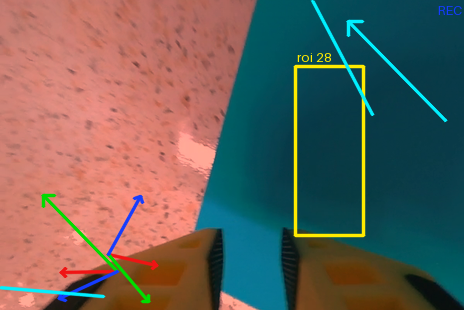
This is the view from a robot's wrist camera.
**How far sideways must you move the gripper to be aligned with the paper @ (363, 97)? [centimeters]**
3.3 to the right

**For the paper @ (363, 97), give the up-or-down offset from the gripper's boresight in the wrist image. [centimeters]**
4.2 up

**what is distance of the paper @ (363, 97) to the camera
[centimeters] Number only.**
9.0

